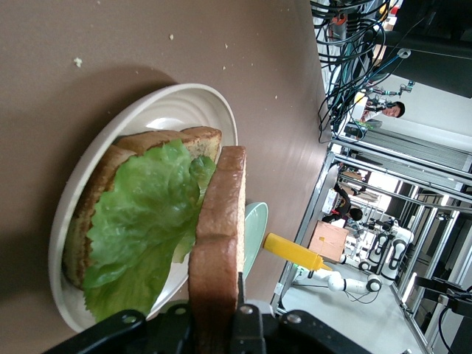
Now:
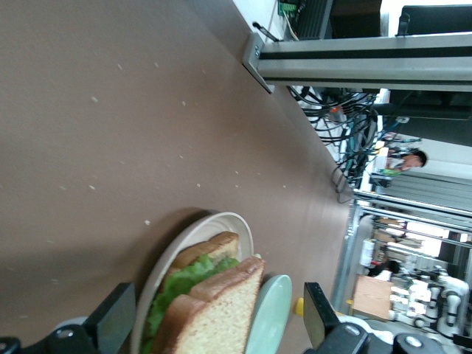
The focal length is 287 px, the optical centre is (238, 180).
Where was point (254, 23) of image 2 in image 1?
out of view
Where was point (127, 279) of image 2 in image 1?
[44, 153]
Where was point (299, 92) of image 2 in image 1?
out of view
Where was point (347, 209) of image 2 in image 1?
[324, 152]
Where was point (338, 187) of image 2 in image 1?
[322, 124]
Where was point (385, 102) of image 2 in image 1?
[390, 30]
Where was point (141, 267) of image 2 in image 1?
[71, 140]
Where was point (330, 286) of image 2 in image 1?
[295, 228]
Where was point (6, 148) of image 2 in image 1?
out of view
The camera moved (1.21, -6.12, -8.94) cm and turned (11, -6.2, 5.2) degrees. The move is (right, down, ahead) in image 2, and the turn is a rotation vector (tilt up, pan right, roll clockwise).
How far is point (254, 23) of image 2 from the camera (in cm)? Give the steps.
In image 1: out of view, so can't triangulate
Depth by eye ≈ 33.5 cm
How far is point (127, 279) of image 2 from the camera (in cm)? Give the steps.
In image 1: (44, 153)
Lens distortion: small
With the camera's turn undone = (44, 153) rotated by (-11, 6.2, -5.2) degrees = (86, 224)
Disparity in y = 224 − 279 = -55 px
Pixels from centre = 224 − 180 = 44 px
Depth = (focal length × move down − pixels from centre × move ahead) ÷ disparity = (287 × (-6.12) − 44 × (-8.94)) ÷ (-55) = (-1756.44 − (-393.36)) ÷ (-55) = -1363.08 ÷ (-55) = 24.8 cm
